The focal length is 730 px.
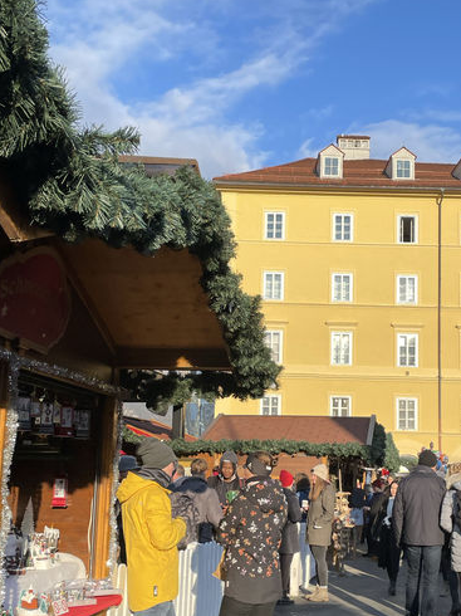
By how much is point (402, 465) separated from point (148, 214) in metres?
30.6

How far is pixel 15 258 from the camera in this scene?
4.23m

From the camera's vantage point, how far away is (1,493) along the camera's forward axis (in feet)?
13.3

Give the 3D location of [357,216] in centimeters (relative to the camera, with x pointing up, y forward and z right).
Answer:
(470, 3823, 661)

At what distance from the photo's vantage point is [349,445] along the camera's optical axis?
23401 millimetres

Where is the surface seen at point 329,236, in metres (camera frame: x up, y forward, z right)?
(3.63, 37.98, 5.14)

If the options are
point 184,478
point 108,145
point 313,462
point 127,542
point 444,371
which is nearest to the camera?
point 108,145

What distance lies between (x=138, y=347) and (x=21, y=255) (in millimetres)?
2195

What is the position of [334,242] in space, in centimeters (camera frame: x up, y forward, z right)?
(337, 3785, 538)

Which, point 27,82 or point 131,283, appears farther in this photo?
point 131,283

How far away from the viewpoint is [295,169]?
42.2 m

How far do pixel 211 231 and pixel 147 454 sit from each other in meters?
1.70

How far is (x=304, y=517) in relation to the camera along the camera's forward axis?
14.1 metres

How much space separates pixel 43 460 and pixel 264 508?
2488 mm

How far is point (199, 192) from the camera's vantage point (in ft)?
12.5

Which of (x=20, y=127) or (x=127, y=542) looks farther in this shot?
(x=127, y=542)

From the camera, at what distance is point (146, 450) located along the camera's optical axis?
4882 mm

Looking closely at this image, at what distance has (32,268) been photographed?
4.46m

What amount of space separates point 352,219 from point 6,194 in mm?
36056

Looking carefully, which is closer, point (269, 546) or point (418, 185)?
point (269, 546)

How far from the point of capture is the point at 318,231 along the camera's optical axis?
3811cm

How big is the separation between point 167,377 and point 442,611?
456 centimetres

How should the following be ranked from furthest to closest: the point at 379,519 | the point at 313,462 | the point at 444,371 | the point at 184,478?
the point at 444,371, the point at 313,462, the point at 379,519, the point at 184,478
